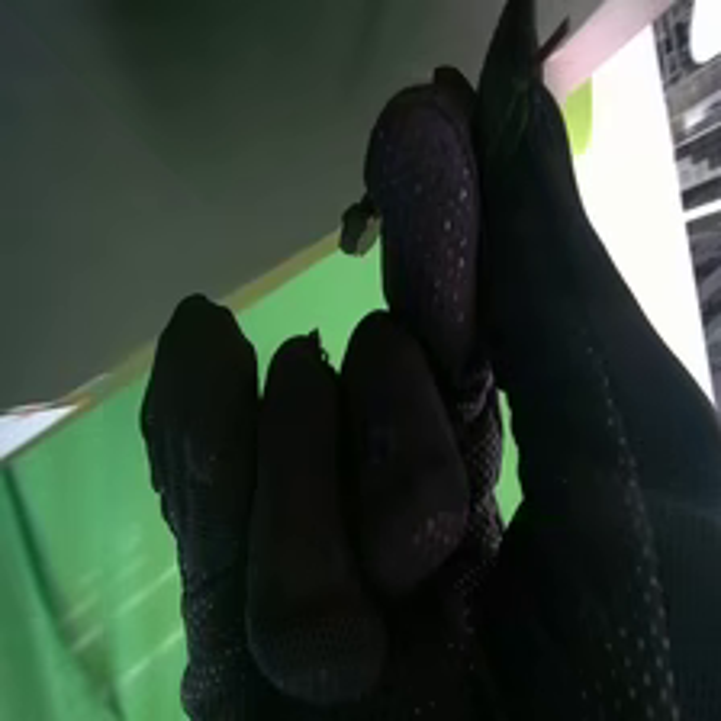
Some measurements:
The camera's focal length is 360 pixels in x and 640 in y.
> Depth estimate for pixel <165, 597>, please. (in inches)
Roughly 46.3 inches from the viewpoint.
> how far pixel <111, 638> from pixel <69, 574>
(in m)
Roughly 0.164 meters in a straight line.
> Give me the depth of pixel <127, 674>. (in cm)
Roughly 113.6 centimeters.
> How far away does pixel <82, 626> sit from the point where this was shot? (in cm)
Around 109.4 centimeters.
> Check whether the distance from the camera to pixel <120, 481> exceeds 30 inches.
Yep
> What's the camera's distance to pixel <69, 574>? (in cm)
It's roughly 108.6 centimeters from the lens.
